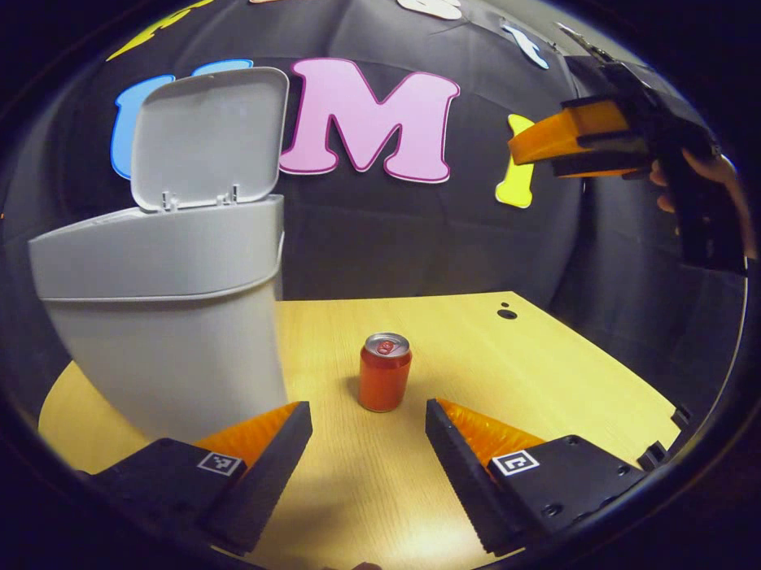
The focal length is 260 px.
Depth-wise, of the pop can and the garbage bin, the nearer is the garbage bin.
The pop can is approximately 59 millimeters in width.
